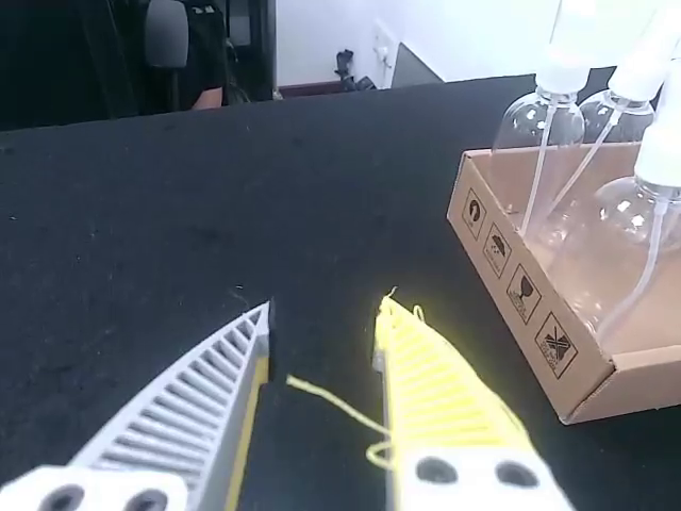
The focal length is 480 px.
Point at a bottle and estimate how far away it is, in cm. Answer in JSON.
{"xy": [545, 119], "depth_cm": 22.2}
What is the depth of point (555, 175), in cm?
24.8
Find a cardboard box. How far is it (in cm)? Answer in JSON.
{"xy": [590, 383], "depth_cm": 18.6}
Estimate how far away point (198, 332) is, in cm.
22.3
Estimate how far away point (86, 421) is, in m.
0.192
